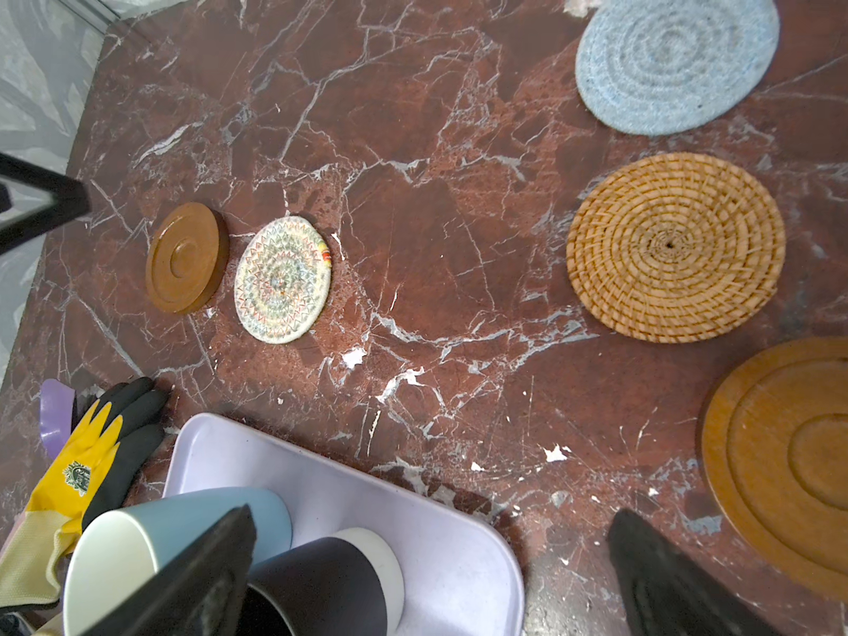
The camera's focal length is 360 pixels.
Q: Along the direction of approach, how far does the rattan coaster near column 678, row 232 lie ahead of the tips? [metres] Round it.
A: 0.14 m
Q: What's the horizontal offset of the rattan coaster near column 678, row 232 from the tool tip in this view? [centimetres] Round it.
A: right: 15 cm
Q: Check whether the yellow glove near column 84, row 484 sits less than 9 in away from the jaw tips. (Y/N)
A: N
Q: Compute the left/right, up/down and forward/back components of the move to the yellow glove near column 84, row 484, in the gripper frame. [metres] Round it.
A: left: 0.34 m / down: 0.21 m / forward: 0.20 m
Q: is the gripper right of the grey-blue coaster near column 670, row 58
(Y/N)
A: N
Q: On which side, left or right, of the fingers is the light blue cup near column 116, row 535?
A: left
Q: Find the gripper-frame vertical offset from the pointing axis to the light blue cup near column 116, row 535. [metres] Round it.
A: down: 0.11 m
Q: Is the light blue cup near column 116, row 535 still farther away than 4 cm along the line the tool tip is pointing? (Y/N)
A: Y
